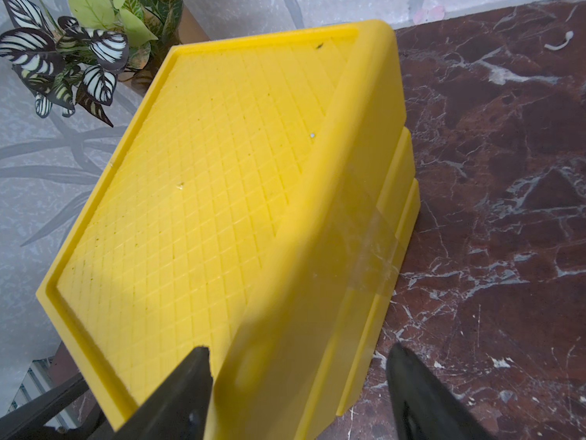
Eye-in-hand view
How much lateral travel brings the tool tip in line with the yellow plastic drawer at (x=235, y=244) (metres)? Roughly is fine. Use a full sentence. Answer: Relative to the jaws, the side-to-side position of the yellow plastic drawer is 0.03 m to the left.
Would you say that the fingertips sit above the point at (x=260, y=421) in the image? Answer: Yes.
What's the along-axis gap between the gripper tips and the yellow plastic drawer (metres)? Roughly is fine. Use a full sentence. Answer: The axial distance from the jaws to the yellow plastic drawer is 0.04 m.
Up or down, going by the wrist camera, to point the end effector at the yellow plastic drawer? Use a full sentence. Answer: Going by the hand-eye camera, the hand must shift toward the yellow plastic drawer up.
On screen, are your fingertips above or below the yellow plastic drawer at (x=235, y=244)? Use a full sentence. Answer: The fingertips appear below the yellow plastic drawer at (x=235, y=244) in the image.
